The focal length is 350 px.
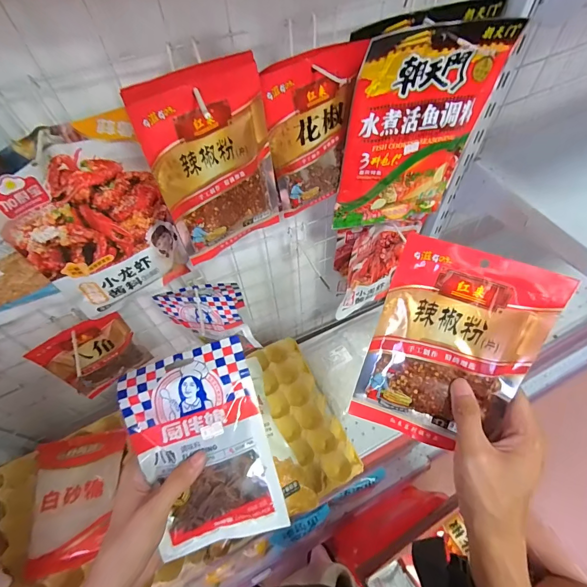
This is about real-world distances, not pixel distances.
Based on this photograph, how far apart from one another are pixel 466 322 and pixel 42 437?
0.78 m

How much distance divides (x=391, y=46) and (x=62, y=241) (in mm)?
398

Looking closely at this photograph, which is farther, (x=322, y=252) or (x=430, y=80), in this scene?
(x=322, y=252)

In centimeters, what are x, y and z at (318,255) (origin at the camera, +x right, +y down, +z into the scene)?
(5.0, -7.5, 69.6)

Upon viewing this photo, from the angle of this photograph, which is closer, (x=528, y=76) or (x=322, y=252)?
(x=528, y=76)

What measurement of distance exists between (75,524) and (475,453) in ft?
1.93

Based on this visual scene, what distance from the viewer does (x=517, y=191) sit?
1.678 feet

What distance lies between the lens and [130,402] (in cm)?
34.3

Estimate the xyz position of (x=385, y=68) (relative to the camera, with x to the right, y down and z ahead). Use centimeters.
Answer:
(9.6, -23.5, 36.5)

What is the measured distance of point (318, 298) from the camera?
2.714 ft

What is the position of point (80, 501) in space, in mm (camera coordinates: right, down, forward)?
(-332, 323, 544)

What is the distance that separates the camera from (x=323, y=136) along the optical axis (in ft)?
1.34

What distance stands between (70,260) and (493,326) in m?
0.44

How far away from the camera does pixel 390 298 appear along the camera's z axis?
32.1 cm

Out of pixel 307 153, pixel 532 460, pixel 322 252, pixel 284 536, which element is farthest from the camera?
pixel 284 536

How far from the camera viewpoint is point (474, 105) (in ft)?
1.42

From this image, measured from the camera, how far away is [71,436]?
24.62 inches

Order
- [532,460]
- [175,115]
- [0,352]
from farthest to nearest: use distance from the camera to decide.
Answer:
1. [0,352]
2. [175,115]
3. [532,460]

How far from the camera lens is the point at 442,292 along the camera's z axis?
305 millimetres

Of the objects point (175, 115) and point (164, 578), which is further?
point (164, 578)

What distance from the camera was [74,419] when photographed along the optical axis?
0.70 meters

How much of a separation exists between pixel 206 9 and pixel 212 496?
0.46 meters

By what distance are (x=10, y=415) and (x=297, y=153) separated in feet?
2.10
